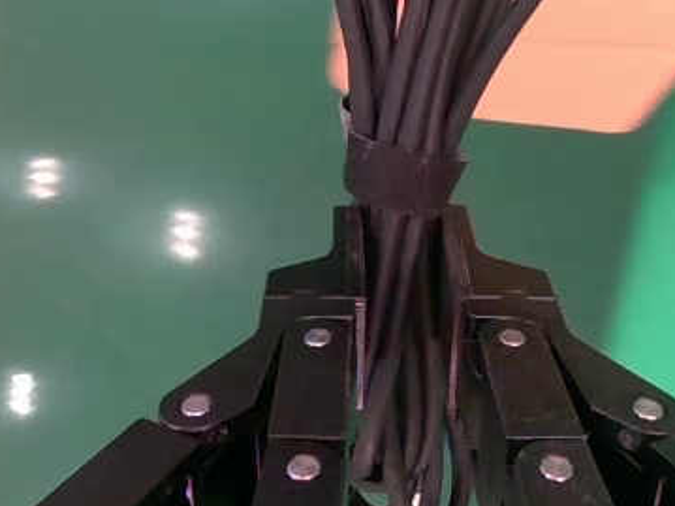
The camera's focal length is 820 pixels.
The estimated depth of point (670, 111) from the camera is 41.2 cm.
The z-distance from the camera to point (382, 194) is 14.7 cm.
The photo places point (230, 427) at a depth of 10.8 cm.
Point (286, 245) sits 61.2 cm from the camera.
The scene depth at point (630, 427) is 10.5 cm.
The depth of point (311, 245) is 59.5 cm.
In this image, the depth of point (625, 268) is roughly 43.5 cm.
